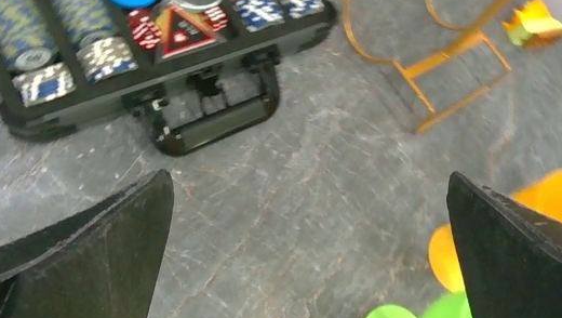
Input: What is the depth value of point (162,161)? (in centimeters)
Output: Depth: 44.7 centimeters.
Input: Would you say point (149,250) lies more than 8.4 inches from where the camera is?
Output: No
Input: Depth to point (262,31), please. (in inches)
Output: Around 18.3 inches.
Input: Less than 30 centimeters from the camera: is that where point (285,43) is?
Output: No
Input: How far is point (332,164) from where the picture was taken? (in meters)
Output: 0.494 meters.
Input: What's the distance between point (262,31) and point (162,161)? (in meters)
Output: It's about 0.159 meters.
